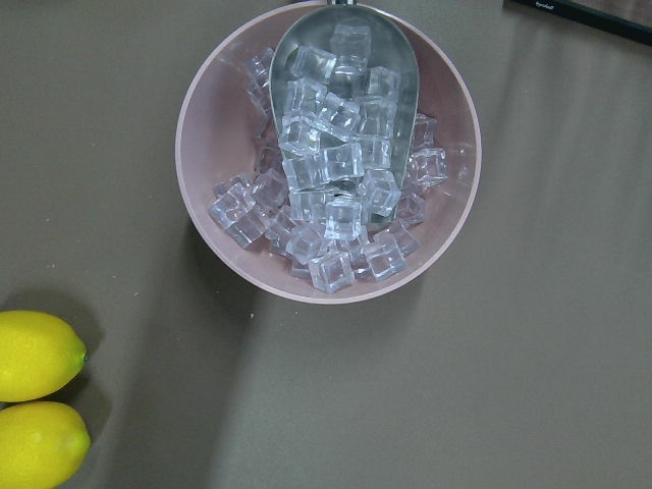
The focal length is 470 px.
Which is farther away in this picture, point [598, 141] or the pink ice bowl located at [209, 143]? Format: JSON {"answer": "point [598, 141]"}
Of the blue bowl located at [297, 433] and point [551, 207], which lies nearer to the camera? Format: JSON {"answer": null}
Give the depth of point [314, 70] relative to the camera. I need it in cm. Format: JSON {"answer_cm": 31.7}
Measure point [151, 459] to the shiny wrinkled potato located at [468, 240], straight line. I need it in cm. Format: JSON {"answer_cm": null}
